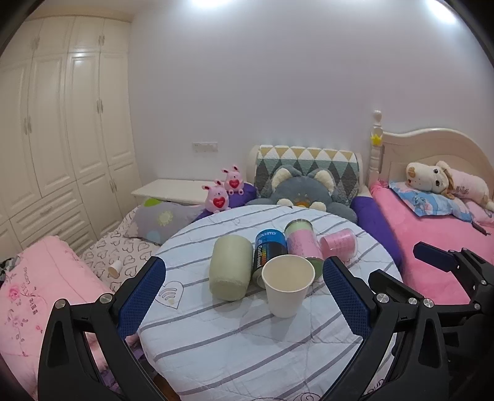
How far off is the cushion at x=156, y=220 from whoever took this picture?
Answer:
1162 millimetres.
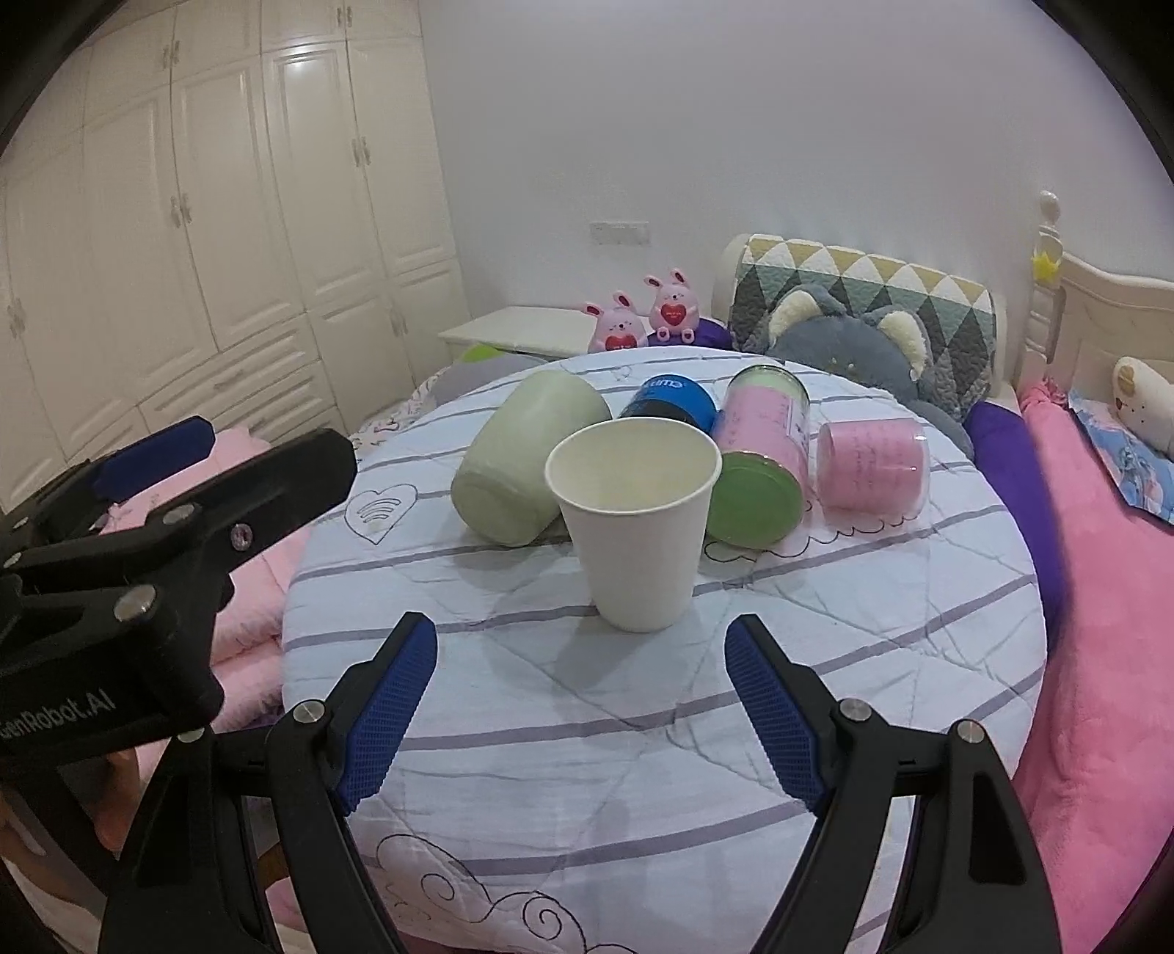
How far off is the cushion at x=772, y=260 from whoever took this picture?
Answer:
919 millimetres.
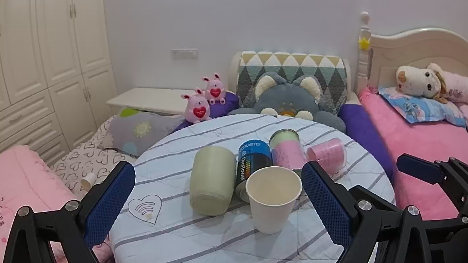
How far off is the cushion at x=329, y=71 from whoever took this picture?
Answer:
1008 millimetres.
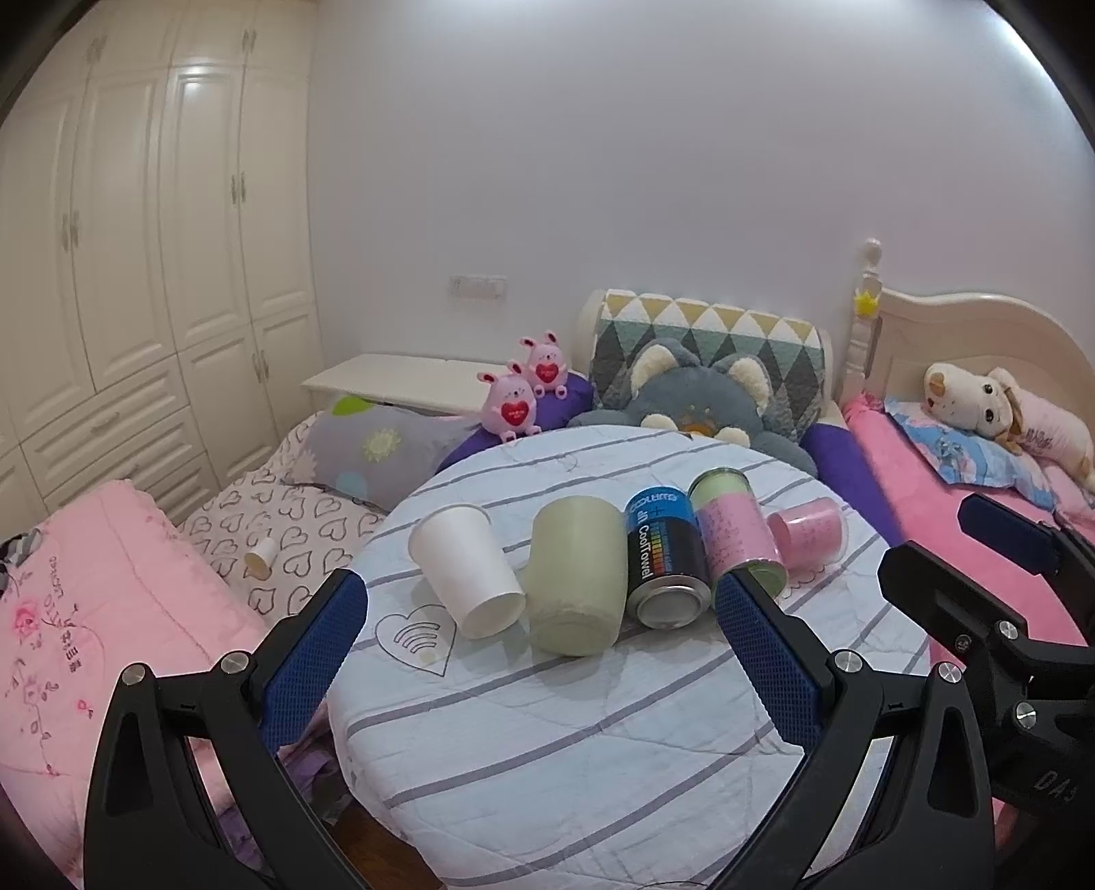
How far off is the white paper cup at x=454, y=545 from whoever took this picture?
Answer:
298 millimetres.
